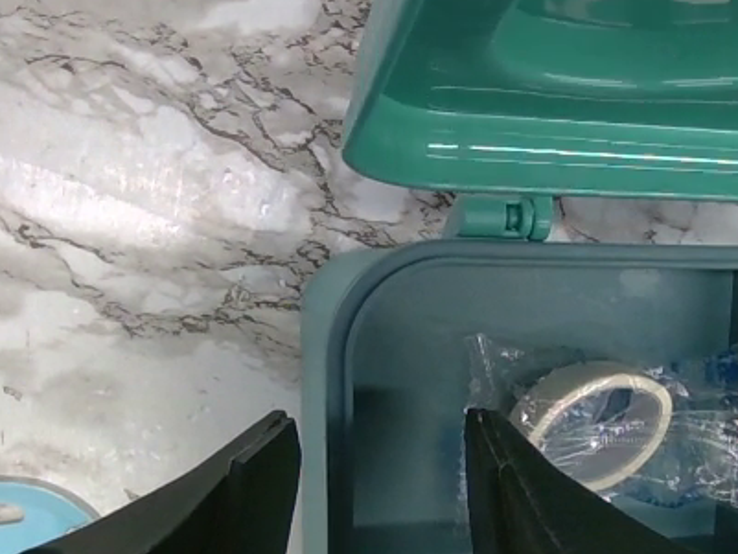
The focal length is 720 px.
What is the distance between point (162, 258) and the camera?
0.255m

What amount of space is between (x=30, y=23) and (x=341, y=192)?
0.371ft

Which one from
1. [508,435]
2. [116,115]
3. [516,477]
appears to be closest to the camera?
[516,477]

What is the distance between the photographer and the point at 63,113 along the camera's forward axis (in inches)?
9.75

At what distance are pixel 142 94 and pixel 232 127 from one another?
0.031 m

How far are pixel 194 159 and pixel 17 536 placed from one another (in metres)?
0.144

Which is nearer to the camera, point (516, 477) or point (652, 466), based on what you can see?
point (516, 477)

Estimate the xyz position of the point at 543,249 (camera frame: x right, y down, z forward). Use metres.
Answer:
(0.035, -0.005, 0.141)

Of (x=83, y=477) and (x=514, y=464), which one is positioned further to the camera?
(x=83, y=477)

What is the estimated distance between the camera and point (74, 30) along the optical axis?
0.247 m

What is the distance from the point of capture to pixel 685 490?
0.162 meters

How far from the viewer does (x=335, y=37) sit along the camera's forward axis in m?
0.261

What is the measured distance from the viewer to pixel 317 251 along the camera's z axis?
0.864 feet

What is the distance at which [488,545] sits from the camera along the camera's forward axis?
0.105 m

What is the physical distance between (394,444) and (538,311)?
43 millimetres

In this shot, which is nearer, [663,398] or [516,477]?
[516,477]

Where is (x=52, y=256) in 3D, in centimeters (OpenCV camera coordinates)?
(-10.6, -0.6, 24.9)

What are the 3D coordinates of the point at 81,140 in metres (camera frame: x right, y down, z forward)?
(-0.095, -0.045, 0.249)

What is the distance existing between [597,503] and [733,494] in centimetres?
9.0

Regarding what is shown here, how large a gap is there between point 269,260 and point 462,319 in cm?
12.0

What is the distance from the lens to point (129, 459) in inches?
10.07

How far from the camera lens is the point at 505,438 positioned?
0.118 m

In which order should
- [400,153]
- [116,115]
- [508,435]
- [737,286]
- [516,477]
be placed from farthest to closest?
1. [116,115]
2. [737,286]
3. [400,153]
4. [508,435]
5. [516,477]
